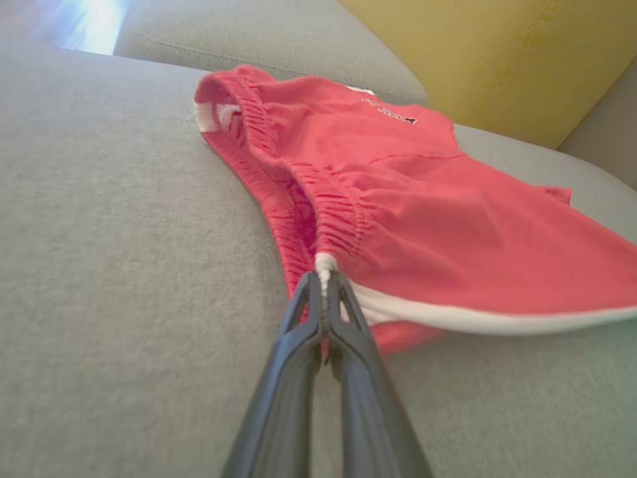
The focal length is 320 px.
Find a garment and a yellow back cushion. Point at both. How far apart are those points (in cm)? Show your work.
Garment: at (465, 249), depth ≈ 19.2 cm
Yellow back cushion: at (515, 62), depth ≈ 55.8 cm
Difference in the image plane ≈ 42.3 cm
Depth difference = 55.8 - 19.2 = 36.6 cm
Straight-line distance = sqrt(difference in the image plane^2 + depth difference^2) = sqrt(42.3^2 + 36.6^2) = 55.9 cm
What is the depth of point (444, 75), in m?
0.666
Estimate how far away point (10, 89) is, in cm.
20.6
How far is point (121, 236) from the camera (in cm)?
15.3
